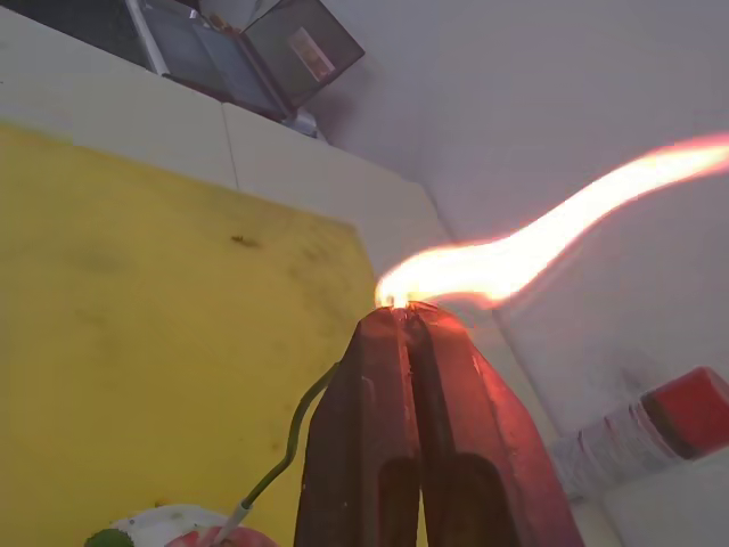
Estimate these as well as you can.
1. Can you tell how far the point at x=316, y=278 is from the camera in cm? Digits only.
48.2
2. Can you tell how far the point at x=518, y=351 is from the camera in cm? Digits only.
68.4
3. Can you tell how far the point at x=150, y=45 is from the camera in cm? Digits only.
93.3
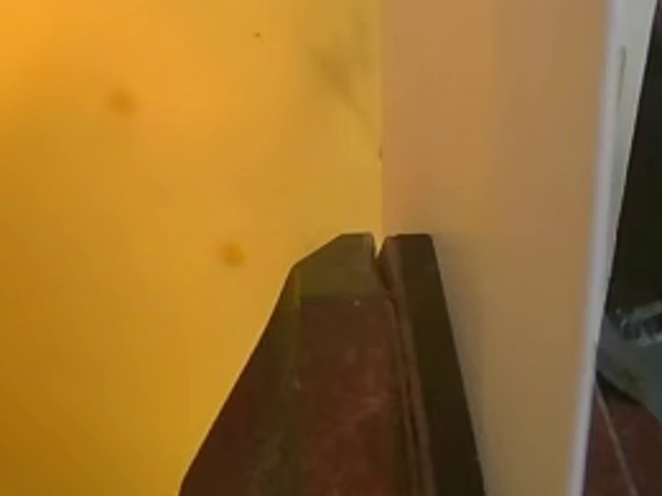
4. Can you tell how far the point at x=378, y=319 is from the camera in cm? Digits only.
7.4
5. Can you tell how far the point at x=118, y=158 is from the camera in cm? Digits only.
18.2
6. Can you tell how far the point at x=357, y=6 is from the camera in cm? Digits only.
27.1
